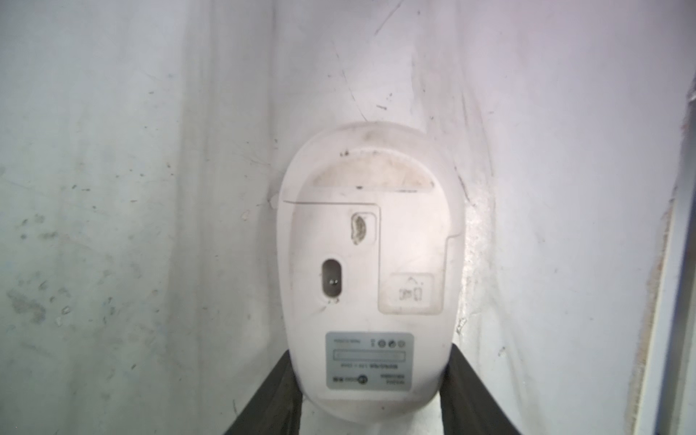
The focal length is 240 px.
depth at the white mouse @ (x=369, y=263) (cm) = 6.2
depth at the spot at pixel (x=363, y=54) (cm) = 11.8
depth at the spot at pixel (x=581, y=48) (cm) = 12.2
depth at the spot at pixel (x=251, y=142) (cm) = 11.2
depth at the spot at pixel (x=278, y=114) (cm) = 11.4
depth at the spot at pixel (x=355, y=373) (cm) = 6.4
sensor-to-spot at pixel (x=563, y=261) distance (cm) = 11.2
